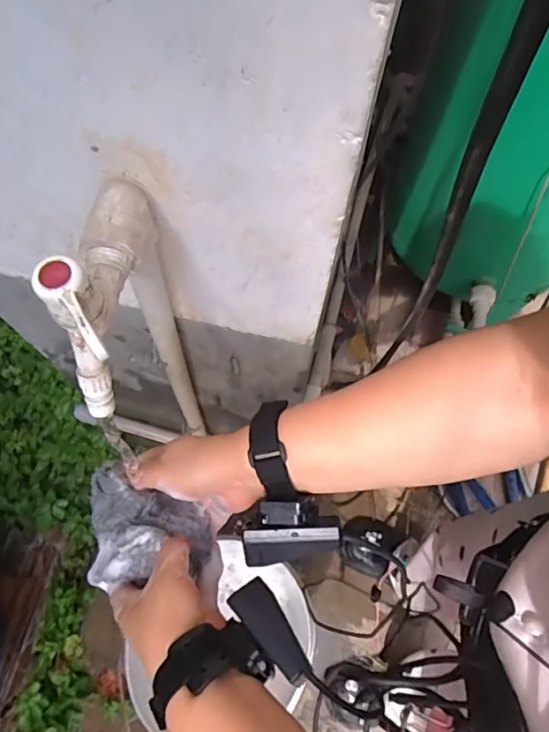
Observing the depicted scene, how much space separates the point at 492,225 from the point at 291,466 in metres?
0.769

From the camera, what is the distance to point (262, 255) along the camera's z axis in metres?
0.369

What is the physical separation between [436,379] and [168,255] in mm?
221

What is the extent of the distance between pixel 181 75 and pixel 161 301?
0.208 meters

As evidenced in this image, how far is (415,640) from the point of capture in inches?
44.48

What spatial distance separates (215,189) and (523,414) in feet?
0.739

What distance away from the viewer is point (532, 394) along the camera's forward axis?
289mm

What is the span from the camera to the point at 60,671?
1.088m

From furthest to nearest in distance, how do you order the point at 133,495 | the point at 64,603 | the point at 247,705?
the point at 64,603, the point at 133,495, the point at 247,705

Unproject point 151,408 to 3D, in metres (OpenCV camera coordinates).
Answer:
(-0.224, 0.078, 0.932)

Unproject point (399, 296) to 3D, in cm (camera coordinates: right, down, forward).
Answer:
(34.9, -19.4, 143.3)

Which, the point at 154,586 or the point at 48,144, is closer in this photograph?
the point at 48,144

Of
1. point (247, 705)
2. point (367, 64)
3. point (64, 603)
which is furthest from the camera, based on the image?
point (64, 603)

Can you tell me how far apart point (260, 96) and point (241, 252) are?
139 mm

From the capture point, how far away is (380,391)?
0.336m

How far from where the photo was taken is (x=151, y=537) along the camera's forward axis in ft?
1.302

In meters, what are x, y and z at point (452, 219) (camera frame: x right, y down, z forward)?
(0.104, -0.086, 0.301)

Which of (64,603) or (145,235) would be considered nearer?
(145,235)

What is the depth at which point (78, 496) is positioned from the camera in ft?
3.964

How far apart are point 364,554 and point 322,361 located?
44.8cm

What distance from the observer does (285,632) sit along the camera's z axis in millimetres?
351

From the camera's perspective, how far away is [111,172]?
322 mm

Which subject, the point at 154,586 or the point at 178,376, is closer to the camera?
the point at 154,586
